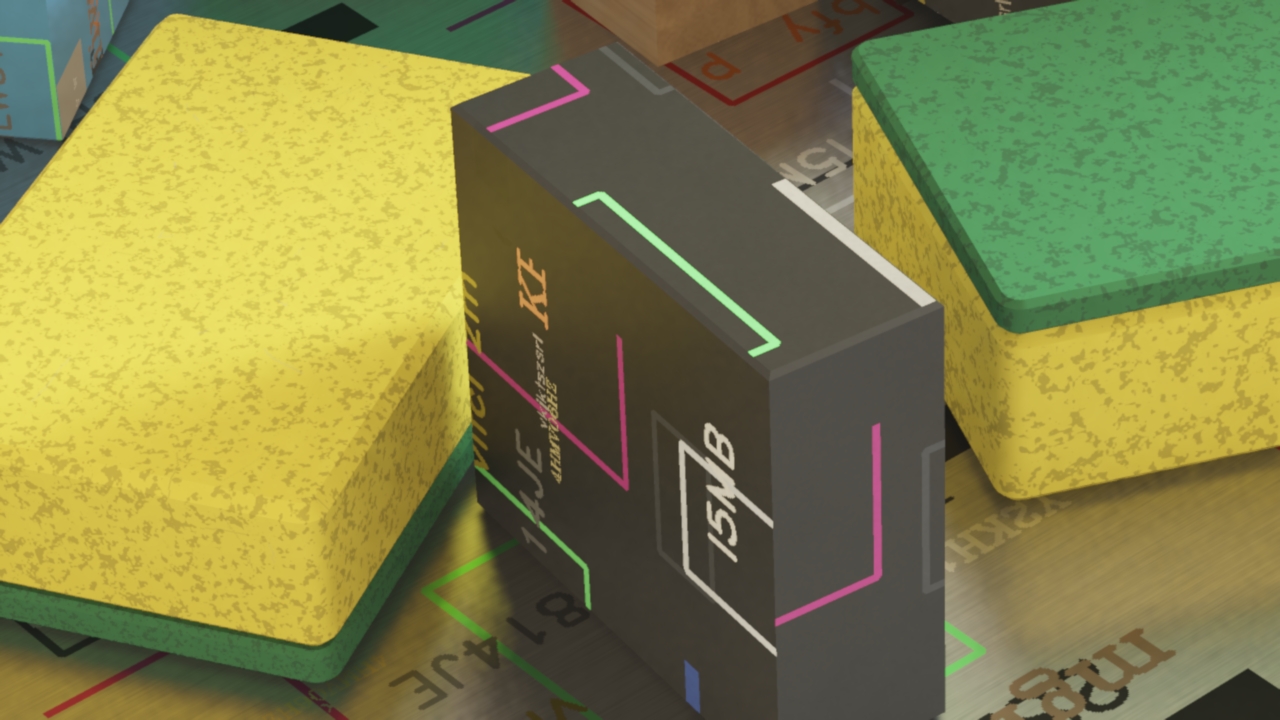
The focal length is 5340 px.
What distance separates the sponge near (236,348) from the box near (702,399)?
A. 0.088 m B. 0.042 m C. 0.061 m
A
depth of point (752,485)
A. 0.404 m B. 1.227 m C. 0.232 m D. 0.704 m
D
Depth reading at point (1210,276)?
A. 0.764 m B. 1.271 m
A
